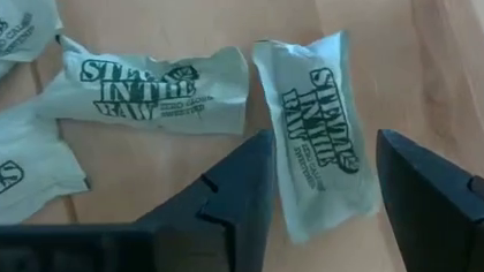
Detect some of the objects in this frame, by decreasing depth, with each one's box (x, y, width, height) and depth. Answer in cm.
- white mint packet: [254, 32, 126, 211]; 11.1 cm
- white mint packet: [37, 37, 212, 98]; 10.8 cm

